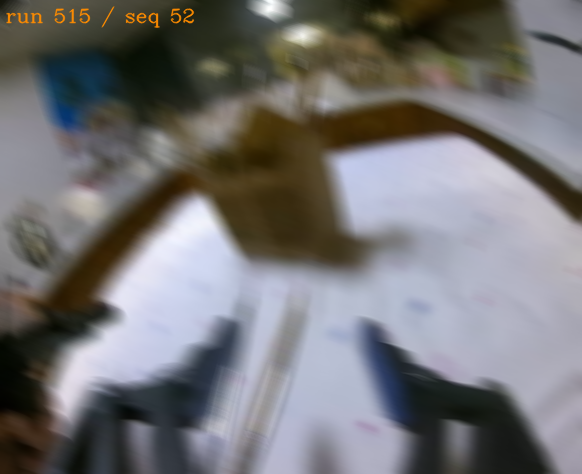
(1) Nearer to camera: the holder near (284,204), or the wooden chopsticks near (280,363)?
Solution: the wooden chopsticks
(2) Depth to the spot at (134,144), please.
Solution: 191.4 cm
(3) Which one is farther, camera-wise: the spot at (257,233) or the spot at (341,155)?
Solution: the spot at (341,155)
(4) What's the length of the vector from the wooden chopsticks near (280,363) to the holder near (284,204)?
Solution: 14.7 cm
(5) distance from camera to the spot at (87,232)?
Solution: 91.8 cm
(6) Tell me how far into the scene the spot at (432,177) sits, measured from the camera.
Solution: 35.8 cm
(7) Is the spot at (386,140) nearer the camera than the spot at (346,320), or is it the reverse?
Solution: the spot at (346,320)
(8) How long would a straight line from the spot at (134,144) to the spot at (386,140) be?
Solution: 207.6 cm
